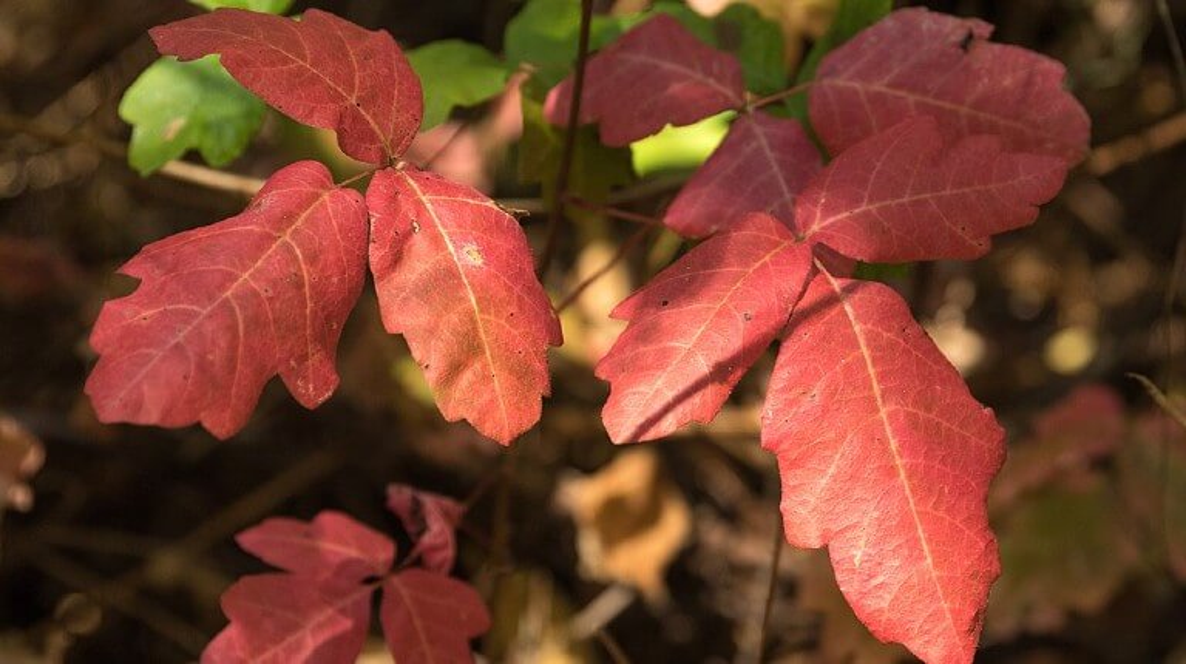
Compare the depth of the green leaflet @ x=189, y=113 and the red leaf @ x=235, y=308; which is closer to the camera?
Answer:
The red leaf.
How far is the spot at pixel x=467, y=220 from me, looking through this camera, in centimeters?
Answer:
Roughly 38.1 cm.
Estimate depth: the spot at pixel x=340, y=272. In centimeters, please.
Answer:
Roughly 37.4 cm.
How far away does the spot at pixel x=928, y=209 sit from the point where this was shot, in centimeters?
Answer:
Roughly 39.7 cm.
